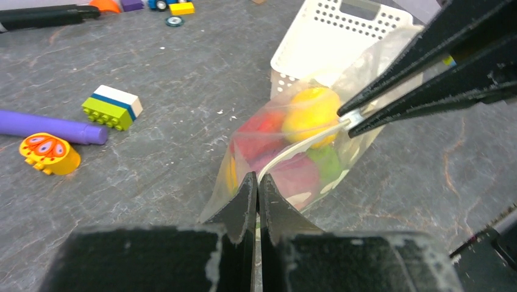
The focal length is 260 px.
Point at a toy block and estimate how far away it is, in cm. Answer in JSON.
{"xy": [52, 157], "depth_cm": 33.5}
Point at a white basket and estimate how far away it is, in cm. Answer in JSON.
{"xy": [329, 33], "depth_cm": 59.6}
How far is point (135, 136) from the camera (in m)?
0.401
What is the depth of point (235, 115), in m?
0.442
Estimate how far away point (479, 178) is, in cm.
42.1
